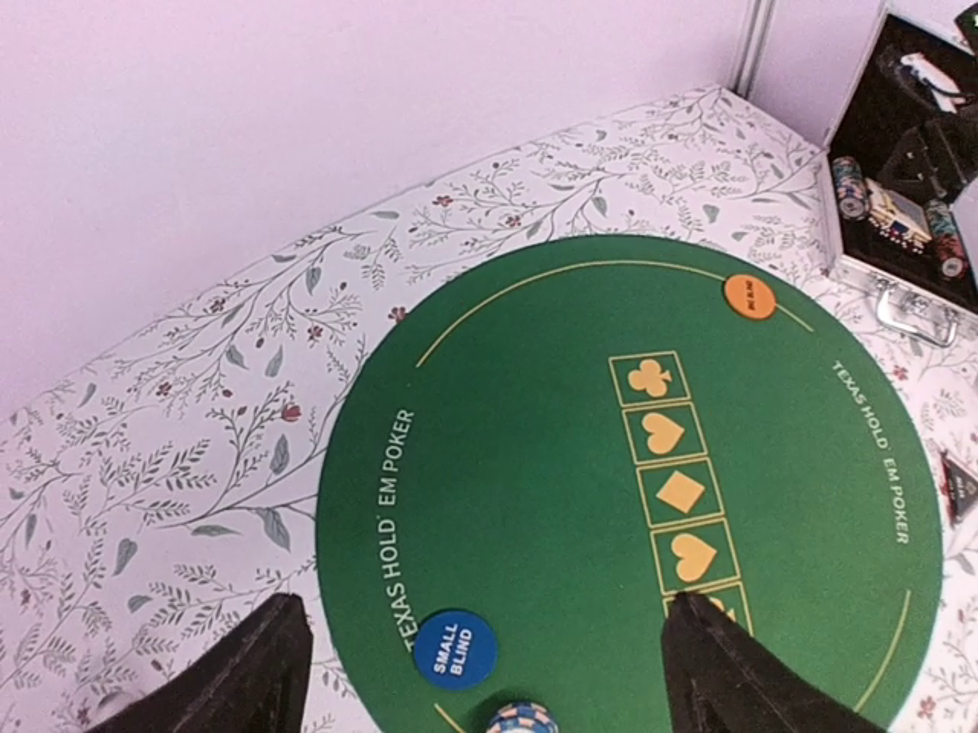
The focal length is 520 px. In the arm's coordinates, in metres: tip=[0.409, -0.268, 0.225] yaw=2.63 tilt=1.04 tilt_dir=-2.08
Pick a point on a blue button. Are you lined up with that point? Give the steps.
Blue button: pixel (456, 648)
Where the gripper would land if lowered straight down: (491, 656)
Offset right in the image ≈ -0.021 m
Offset up in the image ≈ 0.005 m
Image right, in the arm's axes = (cos(yaw), sin(yaw)) = (cos(2.63), sin(2.63)) = (-0.872, 0.490)
Image up, in the arm's axes = (-sin(yaw), cos(yaw)) = (-0.490, -0.872)
Move = offset right × image right + offset up × image up = -0.021 × (-0.872, 0.490) + 0.005 × (-0.490, -0.872) = (0.016, -0.015) m
New position = tip + move = (0.409, -0.268) + (0.016, -0.015) = (0.425, -0.283) m
Distance to move = √(0.016² + (-0.015)²) = 0.022 m
Lined up (within 0.02 m)? 0.022 ≥ 0.02, so no
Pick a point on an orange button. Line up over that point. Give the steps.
Orange button: pixel (749, 293)
Where the gripper would land if lowered straight down: (491, 656)
Offset right in the image ≈ 0.230 m
Offset up in the image ≈ 0.273 m
Image right, in the arm's axes = (cos(yaw), sin(yaw)) = (cos(2.63), sin(2.63)) = (-0.872, 0.490)
Image up, in the arm's axes = (-sin(yaw), cos(yaw)) = (-0.490, -0.872)
Move = offset right × image right + offset up × image up = 0.230 × (-0.872, 0.490) + 0.273 × (-0.490, -0.872) = (-0.334, -0.125) m
New position = tip + move = (0.409, -0.268) + (-0.334, -0.125) = (0.075, -0.393) m
Distance to move = √((-0.334)² + (-0.125)²) = 0.357 m
Lined up before moving (within 0.02 m)? 0.357 ≥ 0.02, so no
